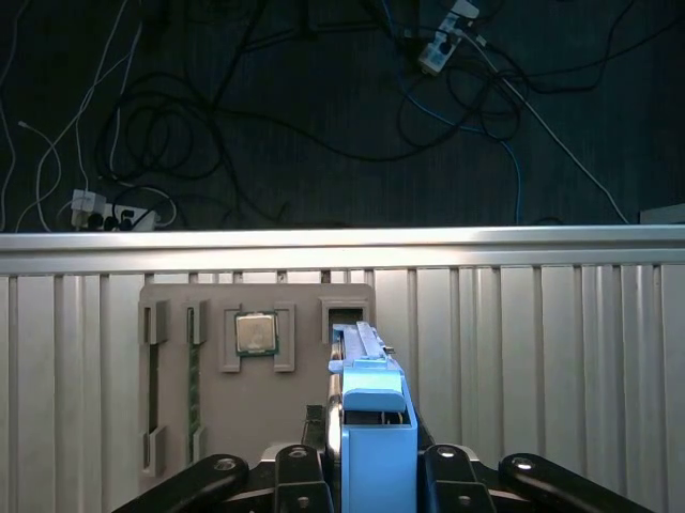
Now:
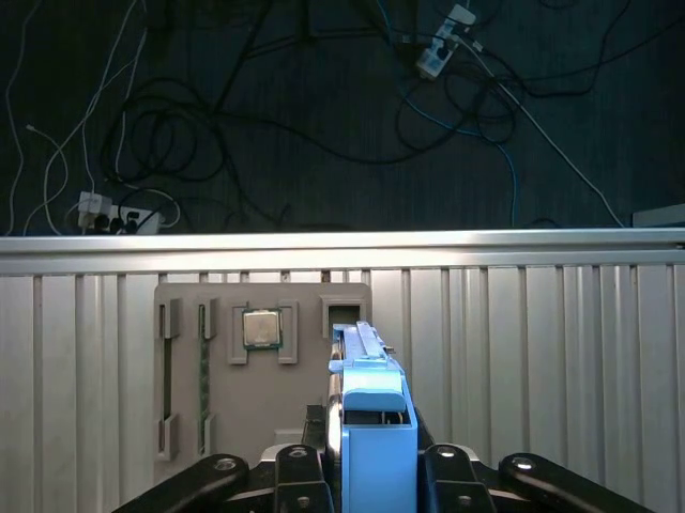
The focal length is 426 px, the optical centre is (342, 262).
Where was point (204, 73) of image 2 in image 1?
[201, 68]
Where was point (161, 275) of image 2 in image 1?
[147, 275]
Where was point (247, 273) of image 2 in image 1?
[241, 273]
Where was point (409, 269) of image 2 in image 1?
[415, 269]
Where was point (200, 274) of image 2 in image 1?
[190, 274]
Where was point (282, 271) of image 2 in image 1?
[278, 271]
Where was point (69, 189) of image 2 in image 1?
[62, 187]
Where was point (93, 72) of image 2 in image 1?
[87, 67]
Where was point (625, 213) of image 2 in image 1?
[632, 211]
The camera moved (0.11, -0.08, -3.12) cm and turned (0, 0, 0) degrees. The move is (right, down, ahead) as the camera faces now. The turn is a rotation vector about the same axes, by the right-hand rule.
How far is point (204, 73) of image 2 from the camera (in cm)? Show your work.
Match in image 1: (201, 68)
Lens distortion: small
Without the rotation = (201, 68) rotated by (0, 0, 0) degrees = (201, 68)
Parallax in y = 68 - 73 = -5 px, too small to triangulate
Depth: about 125.8 cm
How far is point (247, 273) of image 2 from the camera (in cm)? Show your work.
Match in image 1: (241, 273)
Lens distortion: small
Without the rotation = (241, 273) rotated by (0, 0, 0) degrees = (241, 273)
Parallax in x = 241 - 247 = -6 px, too small to triangulate
Depth: about 41.7 cm
